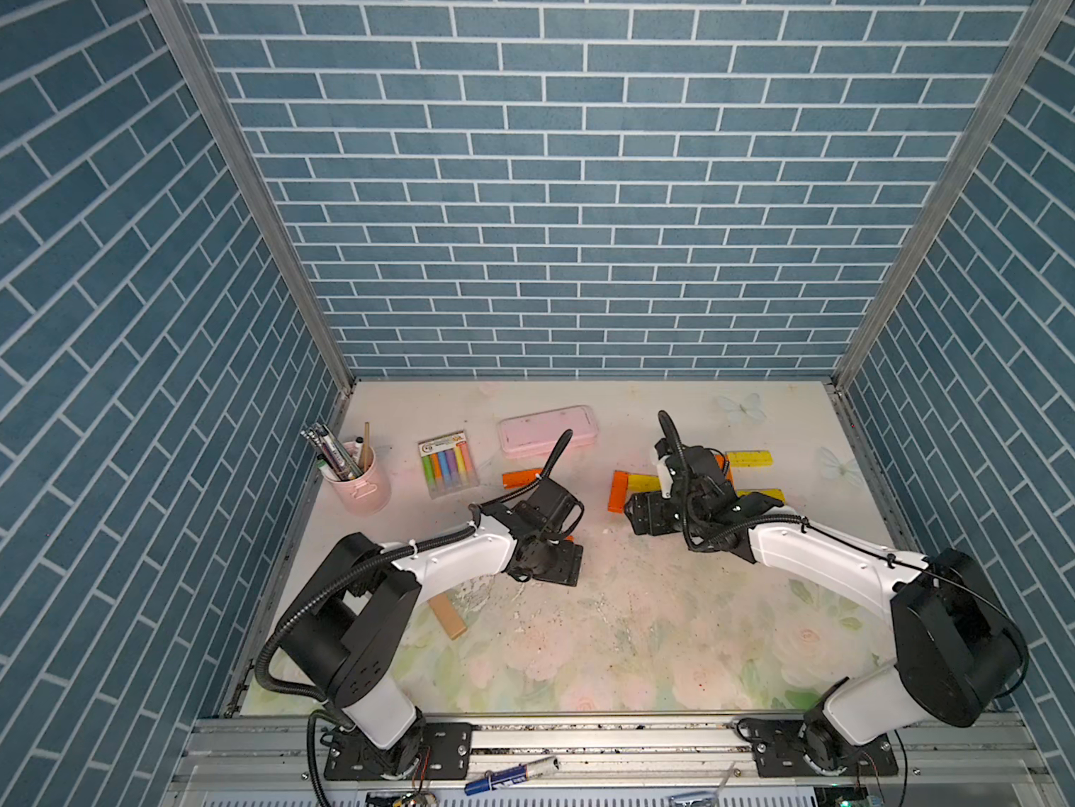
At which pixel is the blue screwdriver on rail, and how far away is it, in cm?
(504, 777), 71.7 cm
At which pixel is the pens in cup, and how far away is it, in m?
(334, 458), 0.932 m
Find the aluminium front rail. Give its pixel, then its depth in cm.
(252, 769), 74.0 cm
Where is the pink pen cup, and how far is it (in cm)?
(368, 494), 94.2 cm
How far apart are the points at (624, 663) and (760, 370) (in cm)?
76.8
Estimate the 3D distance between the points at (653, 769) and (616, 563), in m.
0.316
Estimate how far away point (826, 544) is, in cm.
55.1
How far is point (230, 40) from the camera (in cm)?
75.3
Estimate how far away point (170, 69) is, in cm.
74.6
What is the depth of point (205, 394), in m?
0.800
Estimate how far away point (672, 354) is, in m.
1.217
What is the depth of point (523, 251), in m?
1.011
